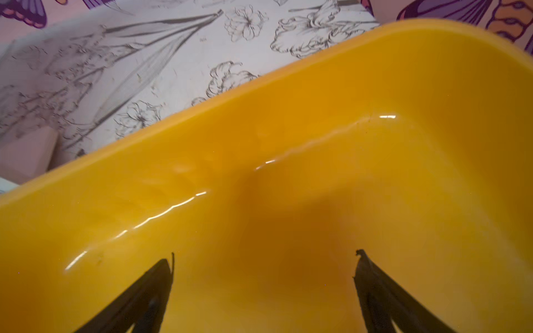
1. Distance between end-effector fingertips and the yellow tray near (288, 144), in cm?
Around 9.6 cm, I'd say.
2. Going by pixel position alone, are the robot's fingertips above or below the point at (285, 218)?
In the camera image, the robot's fingertips are below the point at (285, 218).
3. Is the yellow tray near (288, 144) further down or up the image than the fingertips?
In the image, the yellow tray near (288, 144) appears further up.
